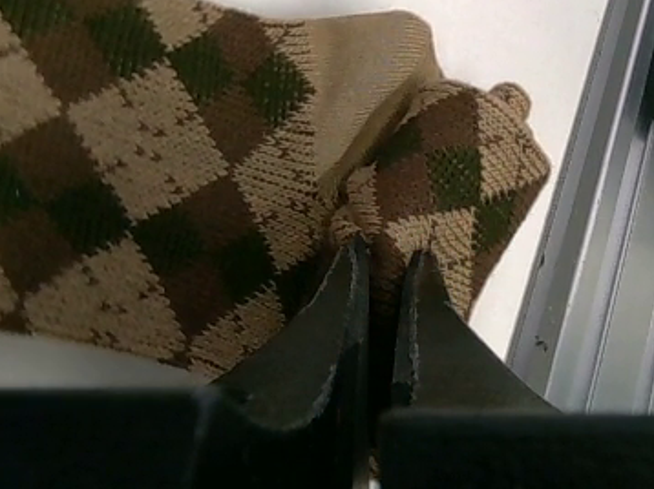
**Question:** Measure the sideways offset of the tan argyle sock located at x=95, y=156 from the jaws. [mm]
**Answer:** Left by 57 millimetres

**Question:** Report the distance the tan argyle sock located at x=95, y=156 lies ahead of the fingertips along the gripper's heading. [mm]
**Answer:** About 9 millimetres

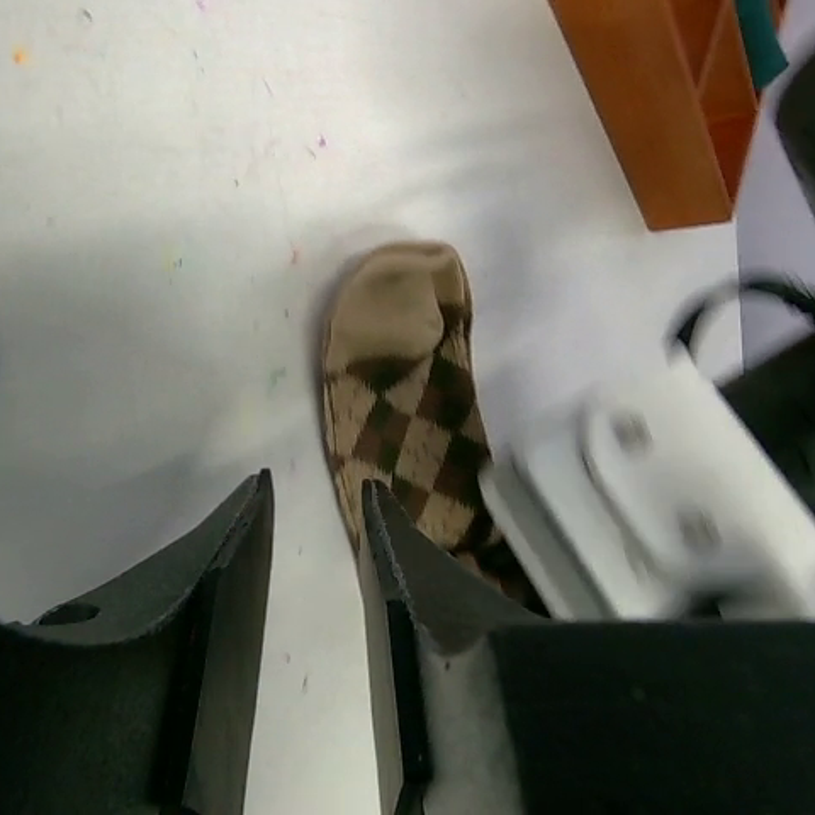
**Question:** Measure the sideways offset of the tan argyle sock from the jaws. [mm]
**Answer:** Right by 26 millimetres

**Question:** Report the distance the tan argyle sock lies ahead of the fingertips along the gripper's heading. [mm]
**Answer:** About 78 millimetres

